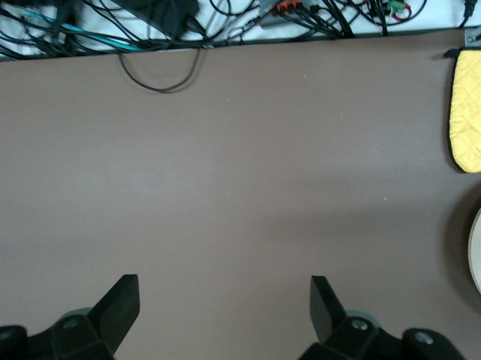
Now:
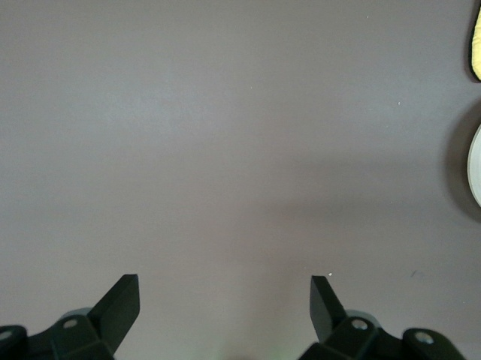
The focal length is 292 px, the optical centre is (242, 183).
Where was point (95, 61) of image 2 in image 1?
[66, 177]
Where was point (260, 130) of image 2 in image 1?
[242, 237]
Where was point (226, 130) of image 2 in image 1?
[206, 240]
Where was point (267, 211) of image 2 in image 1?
[257, 324]
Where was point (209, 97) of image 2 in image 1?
[185, 206]
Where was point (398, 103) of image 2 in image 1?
[385, 198]
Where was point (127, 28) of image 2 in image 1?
[99, 143]
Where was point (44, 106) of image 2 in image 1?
[13, 225]
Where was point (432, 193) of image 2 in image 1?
[436, 291]
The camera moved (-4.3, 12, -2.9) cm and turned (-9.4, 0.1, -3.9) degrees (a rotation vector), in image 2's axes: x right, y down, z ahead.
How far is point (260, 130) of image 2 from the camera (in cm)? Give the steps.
Match in image 1: (242, 237)
Lens distortion: small
Without the rotation = (242, 237) rotated by (9.4, -0.1, 3.9) degrees = (239, 188)
Shift in y = 188 - 130 = 58 px
Pixels from centre = 188 - 183 = 5 px
Depth = (focal length * move down - pixels from centre * move ahead) / shift = (292 * 12 - 5 * (-2.9)) / 58 = (3504 - (-14.5)) / 58 = 3518.5 / 58 = 60.7 cm
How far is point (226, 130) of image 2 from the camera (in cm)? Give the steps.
Match in image 1: (206, 240)
Lens distortion: small
Without the rotation = (206, 240) rotated by (9.4, -0.1, 3.9) degrees = (204, 189)
Shift in y = 189 - 130 = 59 px
Pixels from centre = 189 - 183 = 6 px
Depth = (focal length * move down - pixels from centre * move ahead) / shift = (292 * 12 - 6 * (-2.9)) / 59 = (3504 - (-17.4)) / 59 = 3521.4 / 59 = 59.7 cm
